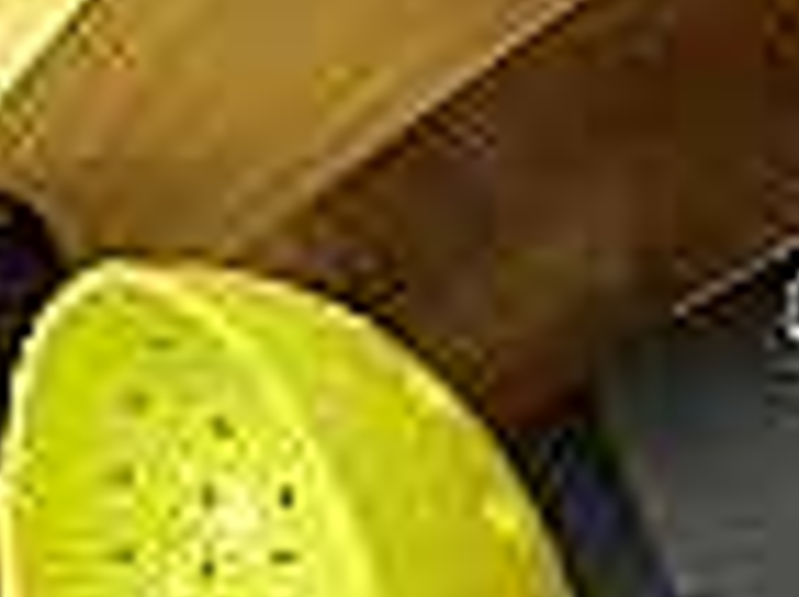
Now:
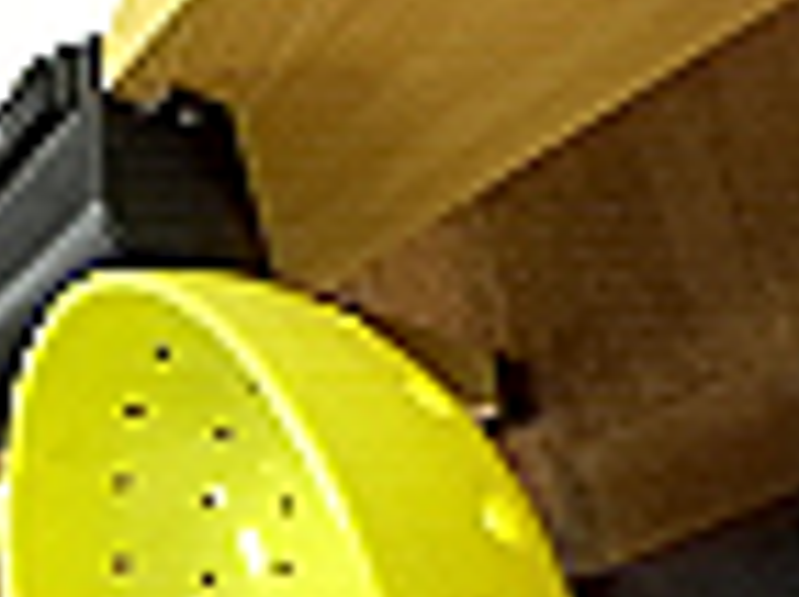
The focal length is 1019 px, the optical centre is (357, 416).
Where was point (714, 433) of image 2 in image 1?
[526, 334]
